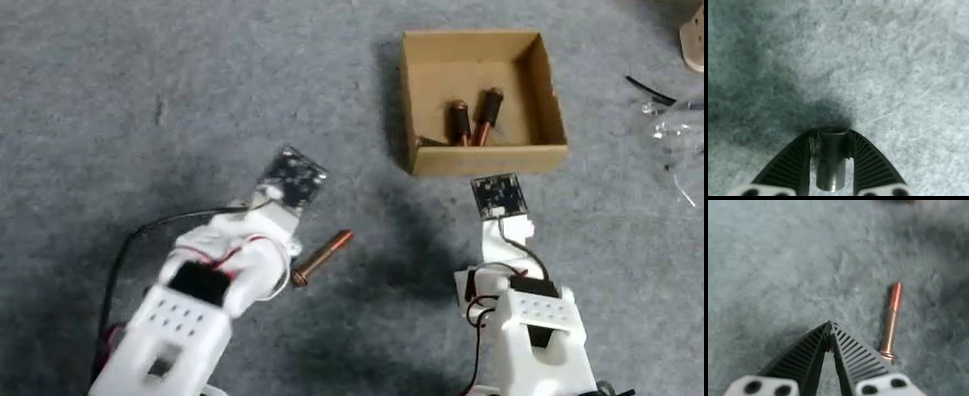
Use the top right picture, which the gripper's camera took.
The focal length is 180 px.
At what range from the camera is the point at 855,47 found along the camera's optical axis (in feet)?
0.34

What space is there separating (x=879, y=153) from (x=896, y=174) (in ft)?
0.05

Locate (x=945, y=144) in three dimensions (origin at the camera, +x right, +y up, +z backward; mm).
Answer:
(65, -29, -117)

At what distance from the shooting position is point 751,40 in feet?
0.33

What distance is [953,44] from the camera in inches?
4.26

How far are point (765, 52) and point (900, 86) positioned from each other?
80mm

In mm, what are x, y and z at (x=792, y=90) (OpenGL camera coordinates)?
(-30, 5, -108)

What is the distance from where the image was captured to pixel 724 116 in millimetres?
110

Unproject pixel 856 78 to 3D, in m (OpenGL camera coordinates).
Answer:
(0.008, 0.011, -0.108)

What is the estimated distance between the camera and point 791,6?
3.96 inches

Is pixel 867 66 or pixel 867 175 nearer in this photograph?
pixel 867 175

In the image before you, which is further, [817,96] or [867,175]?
[817,96]

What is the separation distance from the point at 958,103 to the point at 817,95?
3.36 inches

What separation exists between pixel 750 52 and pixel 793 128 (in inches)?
1.98

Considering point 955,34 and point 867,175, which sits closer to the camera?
point 867,175

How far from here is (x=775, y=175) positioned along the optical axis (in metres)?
0.08

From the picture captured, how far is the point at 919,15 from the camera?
0.10 metres

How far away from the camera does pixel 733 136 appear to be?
11.2 centimetres

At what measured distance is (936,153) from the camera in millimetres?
119

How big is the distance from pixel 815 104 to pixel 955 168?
0.10 m

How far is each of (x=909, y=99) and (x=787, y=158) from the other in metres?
0.08
